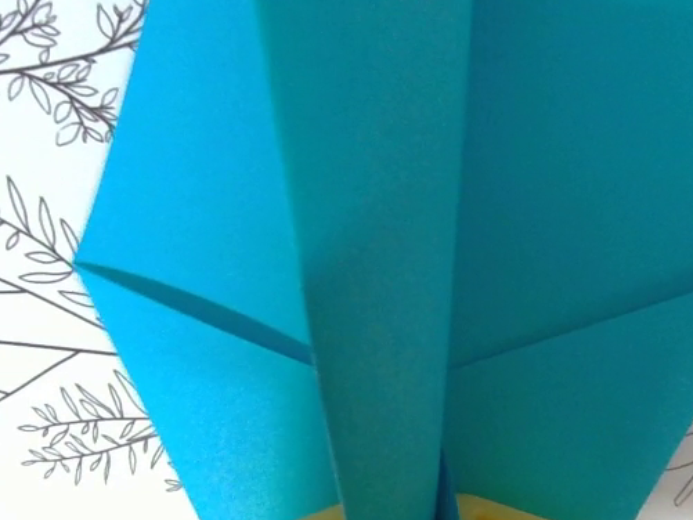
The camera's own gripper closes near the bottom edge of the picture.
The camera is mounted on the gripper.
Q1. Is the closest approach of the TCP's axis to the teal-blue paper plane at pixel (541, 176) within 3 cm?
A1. No.

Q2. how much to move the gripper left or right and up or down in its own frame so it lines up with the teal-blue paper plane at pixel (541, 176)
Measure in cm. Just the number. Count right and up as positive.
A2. [1.8, 5.7]

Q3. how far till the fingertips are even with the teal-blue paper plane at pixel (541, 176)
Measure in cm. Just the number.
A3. 0.8

